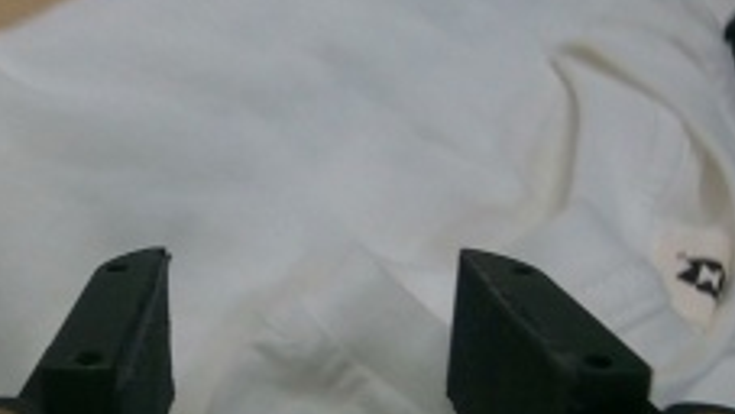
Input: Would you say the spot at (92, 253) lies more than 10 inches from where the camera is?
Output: No
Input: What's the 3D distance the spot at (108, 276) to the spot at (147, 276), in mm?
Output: It comes to 5 millimeters.
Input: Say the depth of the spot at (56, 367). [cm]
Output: That's 6.7 centimeters.
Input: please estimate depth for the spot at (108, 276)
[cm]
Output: Maybe 9.0 centimeters.
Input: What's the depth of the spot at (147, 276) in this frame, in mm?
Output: 90 millimeters or so.
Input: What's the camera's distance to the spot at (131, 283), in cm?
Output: Close to 8.8 centimeters.
